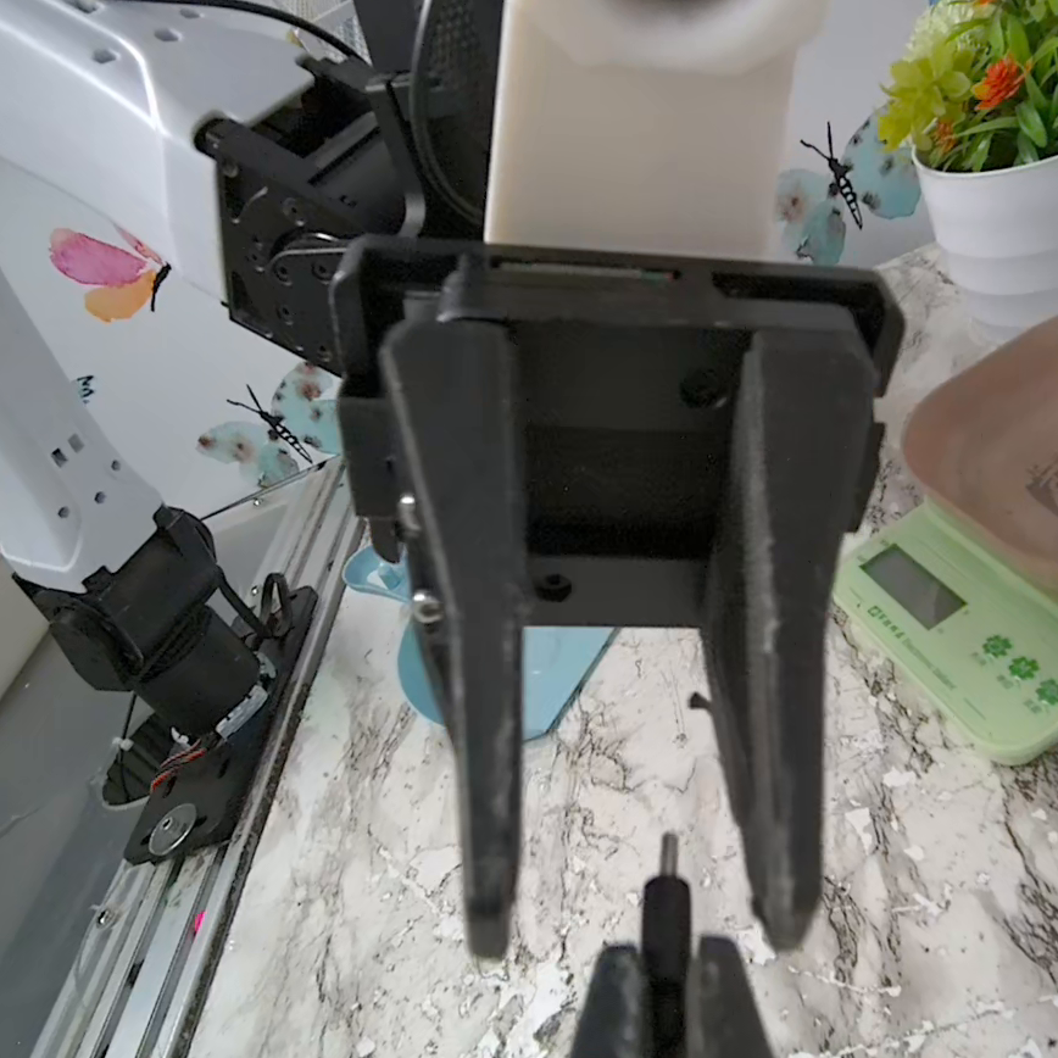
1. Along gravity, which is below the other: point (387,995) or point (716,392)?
Point (387,995)
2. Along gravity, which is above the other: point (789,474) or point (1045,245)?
Point (789,474)
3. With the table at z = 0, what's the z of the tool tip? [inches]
8.2 inches
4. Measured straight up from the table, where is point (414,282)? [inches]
10.5 inches
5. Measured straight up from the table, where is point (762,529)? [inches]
8.8 inches
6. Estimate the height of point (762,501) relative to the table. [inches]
8.9 inches
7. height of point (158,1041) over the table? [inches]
0.0 inches
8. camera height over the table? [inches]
11.9 inches
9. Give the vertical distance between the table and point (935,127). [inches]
5.3 inches
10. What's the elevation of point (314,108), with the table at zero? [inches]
11.2 inches
